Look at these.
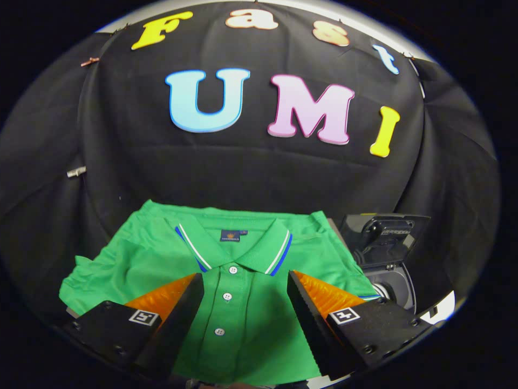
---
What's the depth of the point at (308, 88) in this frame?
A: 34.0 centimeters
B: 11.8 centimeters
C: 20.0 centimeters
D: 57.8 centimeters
D
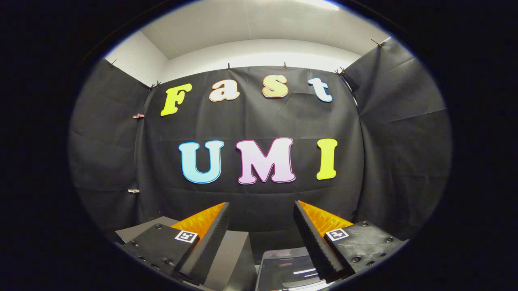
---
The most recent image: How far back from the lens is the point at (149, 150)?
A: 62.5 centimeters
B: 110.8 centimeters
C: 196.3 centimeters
A
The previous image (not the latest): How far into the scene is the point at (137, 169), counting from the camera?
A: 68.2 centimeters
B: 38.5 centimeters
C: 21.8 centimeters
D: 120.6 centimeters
A
